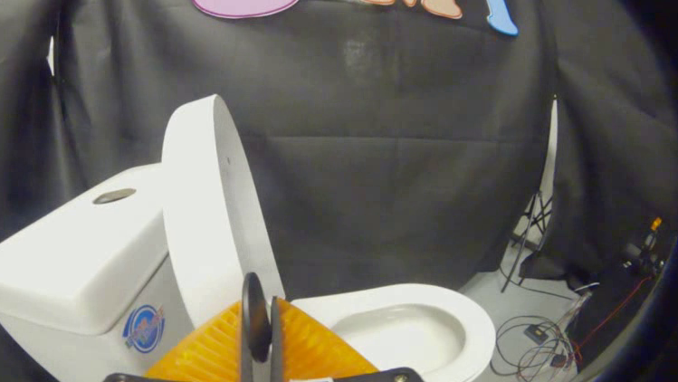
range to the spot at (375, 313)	51.3 cm
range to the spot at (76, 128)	37.5 cm
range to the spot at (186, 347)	8.5 cm
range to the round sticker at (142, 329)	13.4 cm
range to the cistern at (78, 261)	11.1 cm
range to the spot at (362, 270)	84.0 cm
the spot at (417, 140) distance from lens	75.5 cm
